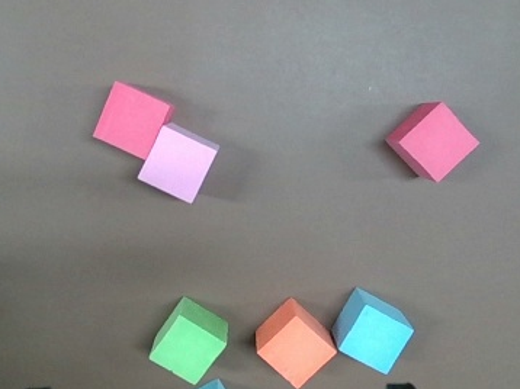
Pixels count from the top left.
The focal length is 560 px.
Q: Between the pink block at pixel (x=432, y=141) and the red block at pixel (x=134, y=116), which would max() with key set to pixel x return, the red block at pixel (x=134, y=116) or the pink block at pixel (x=432, y=141)?
A: The pink block
Q: Coming at the green block at pixel (x=189, y=341) from the side opposite the orange block at pixel (x=292, y=341): is that the left or right in the camera image?
A: Left
Q: Should the operator aim the camera further right or left to push the red block at pixel (x=134, y=116) out of the frame sooner?
A: Right
Q: If the robot grabbed at the view's centre and missed the pink block at pixel (x=432, y=141), which way should the next attempt move, left or right?
A: Right
Q: If this image loads line by line from the top down, which of the green block at pixel (x=189, y=341) or the pink block at pixel (x=432, y=141) appears on screen first?
A: The pink block
